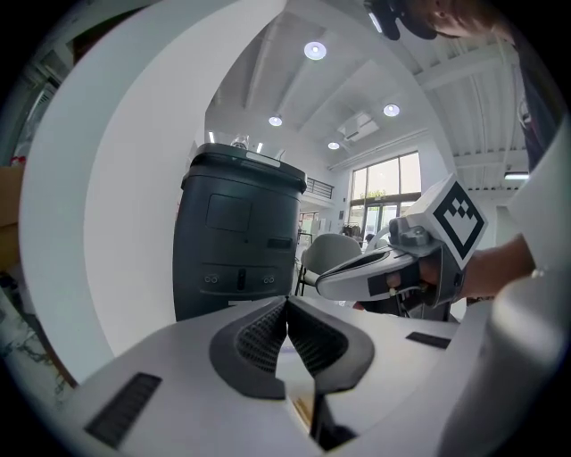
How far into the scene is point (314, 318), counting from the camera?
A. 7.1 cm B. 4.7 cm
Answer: A
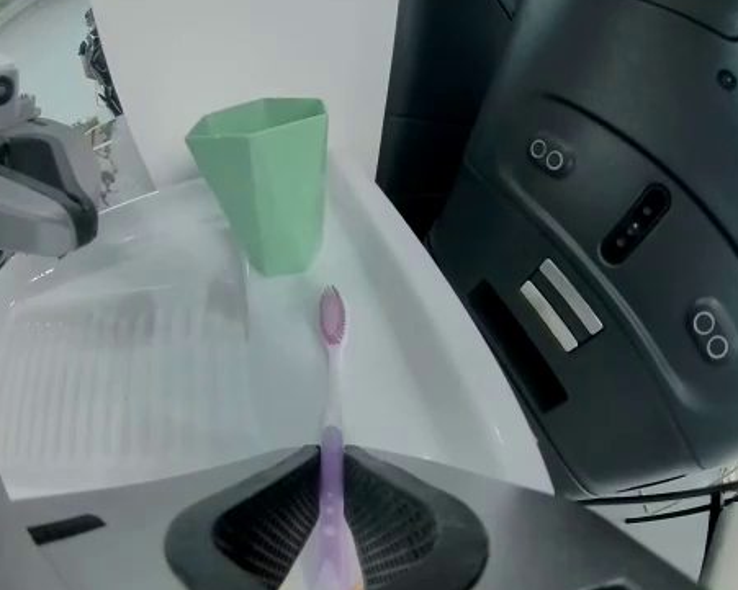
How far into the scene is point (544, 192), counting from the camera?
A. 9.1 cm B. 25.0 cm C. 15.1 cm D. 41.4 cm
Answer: B
